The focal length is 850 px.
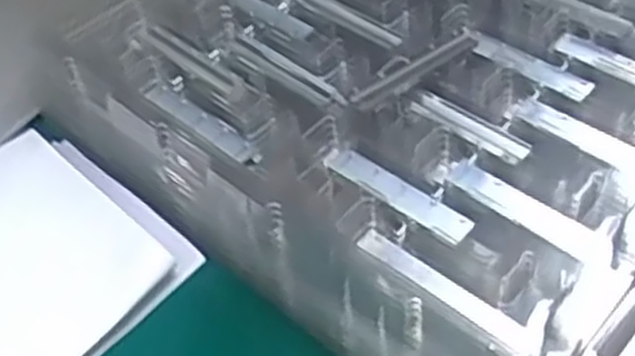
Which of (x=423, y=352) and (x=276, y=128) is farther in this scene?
(x=276, y=128)

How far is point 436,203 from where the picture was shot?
412 mm

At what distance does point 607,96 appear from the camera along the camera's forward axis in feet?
1.469

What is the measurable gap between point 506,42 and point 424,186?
0.110 meters

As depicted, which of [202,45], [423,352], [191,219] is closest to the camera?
[423,352]

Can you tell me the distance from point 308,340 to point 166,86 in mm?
168

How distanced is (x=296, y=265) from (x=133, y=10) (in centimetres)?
22.1

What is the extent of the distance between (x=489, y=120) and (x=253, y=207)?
13.3 cm

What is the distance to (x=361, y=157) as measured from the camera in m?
0.436

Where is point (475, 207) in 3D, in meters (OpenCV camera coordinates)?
(0.077, 0.014, 0.413)

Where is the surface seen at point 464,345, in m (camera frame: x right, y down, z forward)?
(0.061, 0.069, 0.358)

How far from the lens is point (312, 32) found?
1.664 ft

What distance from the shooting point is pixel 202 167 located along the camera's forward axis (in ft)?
1.433

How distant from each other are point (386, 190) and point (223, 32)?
0.164m

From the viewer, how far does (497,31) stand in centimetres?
47.8

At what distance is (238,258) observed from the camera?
17.60 inches

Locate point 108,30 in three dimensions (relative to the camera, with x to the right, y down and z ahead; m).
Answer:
(-0.130, -0.093, 0.529)

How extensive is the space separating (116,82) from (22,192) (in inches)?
3.23

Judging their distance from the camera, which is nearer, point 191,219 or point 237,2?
point 191,219

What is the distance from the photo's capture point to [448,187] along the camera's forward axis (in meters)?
0.421

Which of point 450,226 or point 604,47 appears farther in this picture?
point 604,47

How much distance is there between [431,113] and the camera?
459 millimetres

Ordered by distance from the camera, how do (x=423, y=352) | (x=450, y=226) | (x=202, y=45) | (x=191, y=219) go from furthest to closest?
(x=202, y=45) > (x=191, y=219) > (x=450, y=226) > (x=423, y=352)
